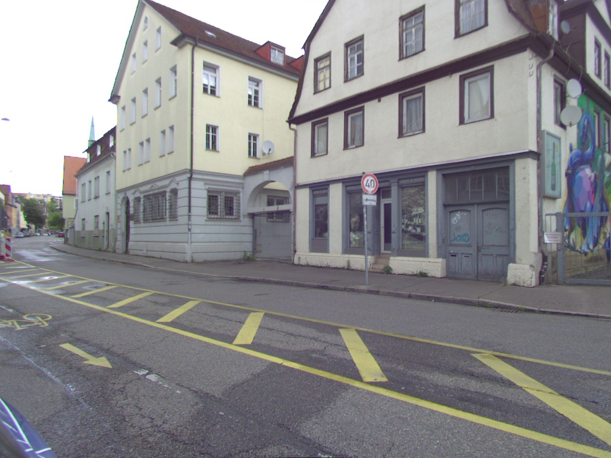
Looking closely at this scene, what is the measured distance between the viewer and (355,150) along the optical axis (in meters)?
15.0

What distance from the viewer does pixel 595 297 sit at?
857cm

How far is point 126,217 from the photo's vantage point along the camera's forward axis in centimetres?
2723

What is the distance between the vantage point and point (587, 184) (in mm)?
13517

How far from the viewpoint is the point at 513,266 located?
10552 mm

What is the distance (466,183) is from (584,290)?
5.38 m

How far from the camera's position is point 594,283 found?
10.1m

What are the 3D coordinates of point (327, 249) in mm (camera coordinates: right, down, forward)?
(912, 858, 16165)

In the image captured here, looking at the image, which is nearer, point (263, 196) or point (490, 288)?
point (490, 288)

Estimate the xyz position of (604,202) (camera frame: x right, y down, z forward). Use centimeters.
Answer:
(1192, -103, 1490)

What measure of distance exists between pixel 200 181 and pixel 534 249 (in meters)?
15.2

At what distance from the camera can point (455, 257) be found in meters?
12.2

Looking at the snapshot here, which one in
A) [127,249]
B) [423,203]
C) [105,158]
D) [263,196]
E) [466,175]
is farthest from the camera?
[105,158]

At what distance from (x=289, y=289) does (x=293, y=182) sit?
8.05 meters

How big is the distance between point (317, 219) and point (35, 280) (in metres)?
10.5

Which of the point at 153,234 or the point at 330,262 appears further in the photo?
the point at 153,234

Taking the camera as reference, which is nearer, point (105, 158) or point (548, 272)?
point (548, 272)

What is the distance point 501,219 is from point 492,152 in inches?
76.9

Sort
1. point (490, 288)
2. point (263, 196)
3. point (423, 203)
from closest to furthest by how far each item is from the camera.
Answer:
point (490, 288) < point (423, 203) < point (263, 196)

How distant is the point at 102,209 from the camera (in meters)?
31.0

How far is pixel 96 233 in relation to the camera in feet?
108

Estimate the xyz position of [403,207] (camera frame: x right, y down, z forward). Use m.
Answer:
(3.53, -0.77, 13.59)

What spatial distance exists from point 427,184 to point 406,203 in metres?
1.13
